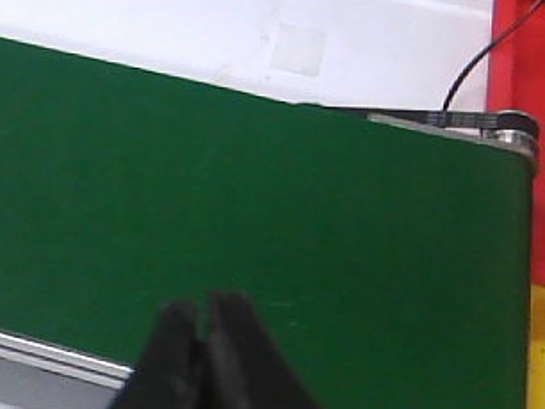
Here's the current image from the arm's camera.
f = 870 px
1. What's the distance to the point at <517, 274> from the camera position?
~0.373 metres
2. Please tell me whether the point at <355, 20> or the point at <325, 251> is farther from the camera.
the point at <355, 20>
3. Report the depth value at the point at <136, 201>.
~0.380 metres
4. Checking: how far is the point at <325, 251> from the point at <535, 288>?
~0.108 metres
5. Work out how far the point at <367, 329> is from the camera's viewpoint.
~0.355 metres
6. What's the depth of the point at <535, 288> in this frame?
~0.416 metres
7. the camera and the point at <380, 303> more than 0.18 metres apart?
yes
